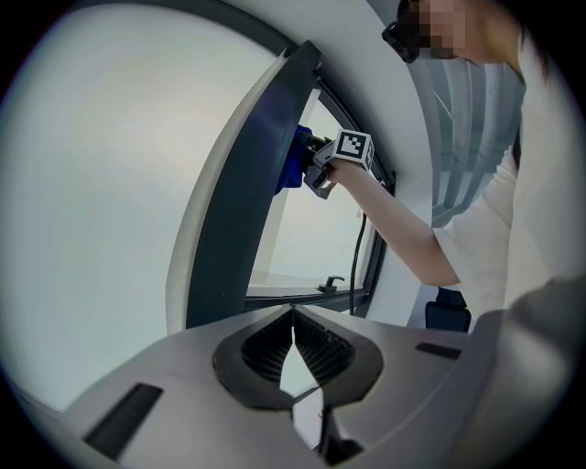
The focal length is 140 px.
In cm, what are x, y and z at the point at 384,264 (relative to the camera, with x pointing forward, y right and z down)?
(77.4, 58.6, 18.3)

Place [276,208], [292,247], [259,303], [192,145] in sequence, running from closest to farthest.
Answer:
[192,145], [259,303], [276,208], [292,247]

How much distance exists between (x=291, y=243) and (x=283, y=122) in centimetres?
32.7

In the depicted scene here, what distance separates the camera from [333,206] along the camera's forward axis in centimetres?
54.9

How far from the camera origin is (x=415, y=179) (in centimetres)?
71.8

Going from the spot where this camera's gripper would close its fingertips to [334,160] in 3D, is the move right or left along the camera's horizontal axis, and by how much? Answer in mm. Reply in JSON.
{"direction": "right", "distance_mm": 79}

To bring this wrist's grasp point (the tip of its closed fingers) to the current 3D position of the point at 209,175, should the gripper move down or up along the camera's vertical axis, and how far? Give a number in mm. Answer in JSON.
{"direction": "up", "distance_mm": 155}

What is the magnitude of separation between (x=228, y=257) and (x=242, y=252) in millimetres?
25

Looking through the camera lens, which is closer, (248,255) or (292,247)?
(248,255)

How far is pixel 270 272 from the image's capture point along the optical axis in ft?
1.320

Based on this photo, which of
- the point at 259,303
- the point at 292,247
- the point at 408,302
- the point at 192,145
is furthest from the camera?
the point at 408,302

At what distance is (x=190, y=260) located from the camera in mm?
182

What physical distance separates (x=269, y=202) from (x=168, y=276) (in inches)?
10.00

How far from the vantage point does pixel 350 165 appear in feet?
0.800

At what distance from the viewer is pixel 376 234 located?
80.5 cm

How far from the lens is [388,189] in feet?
2.662

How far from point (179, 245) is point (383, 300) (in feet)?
3.270

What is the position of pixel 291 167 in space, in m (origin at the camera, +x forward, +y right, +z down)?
(0.315, 0.000, -0.166)

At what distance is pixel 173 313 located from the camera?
0.648ft

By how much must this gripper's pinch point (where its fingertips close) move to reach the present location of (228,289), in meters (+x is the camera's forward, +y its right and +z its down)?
(0.108, -0.117, 0.041)

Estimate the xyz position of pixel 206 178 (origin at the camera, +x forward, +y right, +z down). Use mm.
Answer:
(206, -146, -99)

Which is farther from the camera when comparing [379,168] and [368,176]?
[379,168]

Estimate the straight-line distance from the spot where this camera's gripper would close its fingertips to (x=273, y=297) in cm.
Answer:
27.3

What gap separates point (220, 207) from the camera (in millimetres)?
195

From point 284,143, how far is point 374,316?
0.998 metres

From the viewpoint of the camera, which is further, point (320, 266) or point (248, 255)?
point (320, 266)
